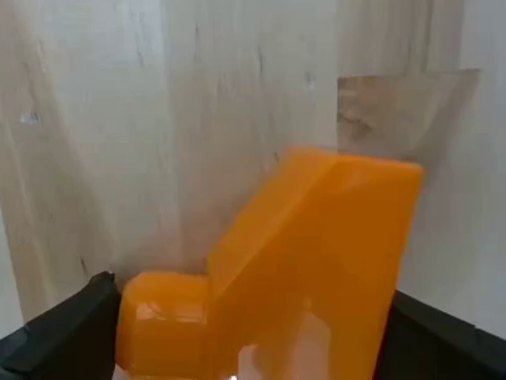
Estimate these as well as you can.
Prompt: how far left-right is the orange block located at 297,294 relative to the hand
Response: right: 0.4 in

